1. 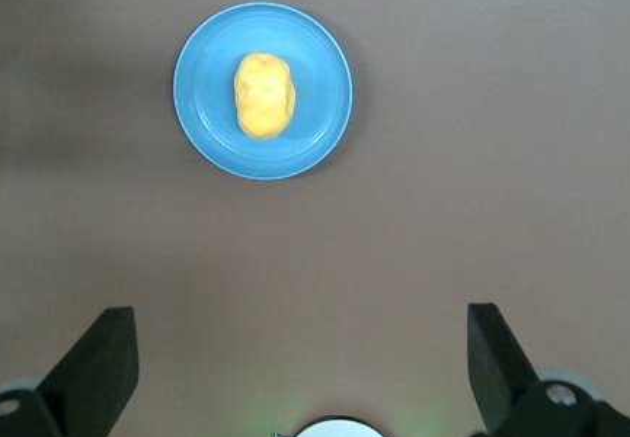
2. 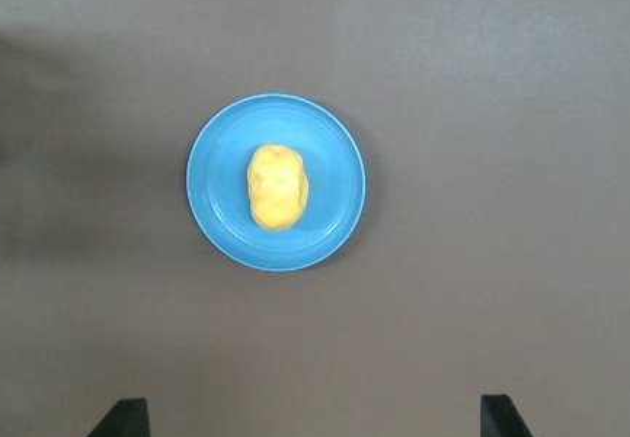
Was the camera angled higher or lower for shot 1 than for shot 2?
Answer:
Lower.
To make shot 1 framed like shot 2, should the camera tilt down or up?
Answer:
Up.
